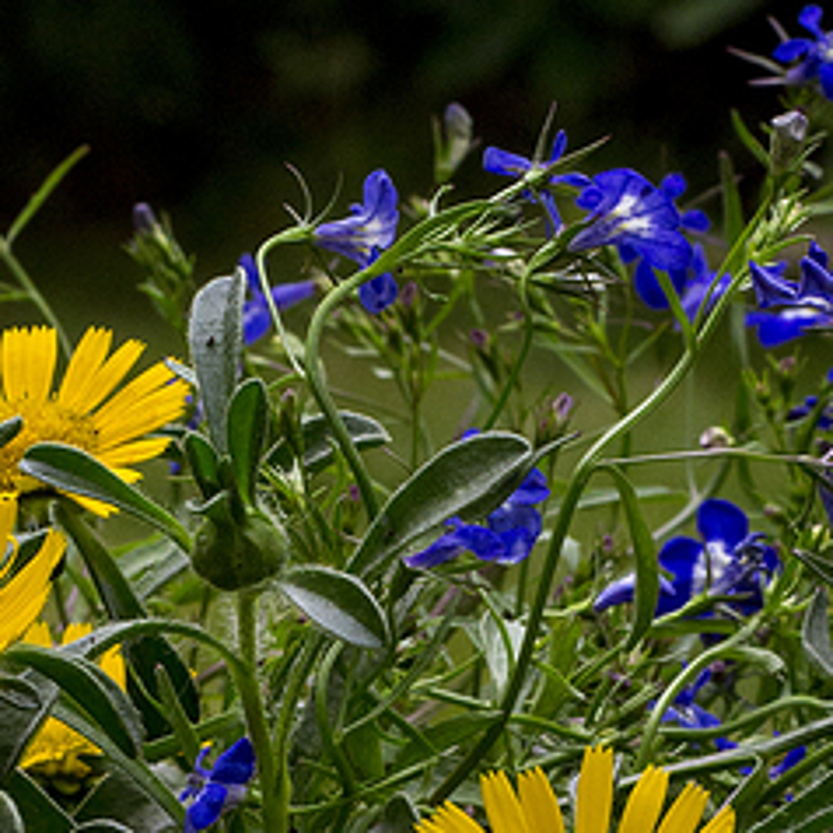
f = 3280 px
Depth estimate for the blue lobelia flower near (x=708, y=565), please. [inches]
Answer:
15.3
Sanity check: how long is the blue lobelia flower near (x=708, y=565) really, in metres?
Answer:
0.023
